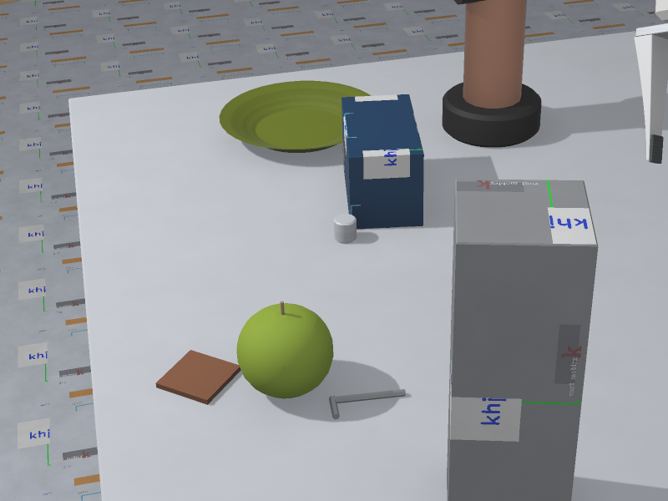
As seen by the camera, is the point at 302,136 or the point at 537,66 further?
the point at 537,66

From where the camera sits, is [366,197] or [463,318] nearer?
[463,318]

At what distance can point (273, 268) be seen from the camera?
0.97 meters

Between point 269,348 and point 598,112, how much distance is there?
57.8 centimetres

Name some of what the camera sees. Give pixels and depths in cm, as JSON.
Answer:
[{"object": "box", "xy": [382, 161], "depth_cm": 98.9}, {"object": "tile", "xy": [198, 377], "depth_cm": 84.2}]

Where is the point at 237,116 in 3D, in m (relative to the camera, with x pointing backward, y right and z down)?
(-1.202, -0.101, -0.140)

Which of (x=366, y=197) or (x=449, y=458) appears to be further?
(x=366, y=197)

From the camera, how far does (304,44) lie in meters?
3.72

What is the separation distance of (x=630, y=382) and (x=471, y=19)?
0.44 metres

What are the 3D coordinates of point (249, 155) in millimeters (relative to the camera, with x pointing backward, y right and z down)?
(-1155, -85, -95)

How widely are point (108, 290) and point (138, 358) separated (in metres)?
0.10

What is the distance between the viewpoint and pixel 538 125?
1168 millimetres

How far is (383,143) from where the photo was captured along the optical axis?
3.299ft

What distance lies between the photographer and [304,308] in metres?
0.82

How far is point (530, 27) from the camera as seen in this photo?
149.02 inches

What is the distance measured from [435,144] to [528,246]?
592 mm

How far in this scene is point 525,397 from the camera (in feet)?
2.07

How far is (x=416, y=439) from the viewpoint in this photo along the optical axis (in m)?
0.78
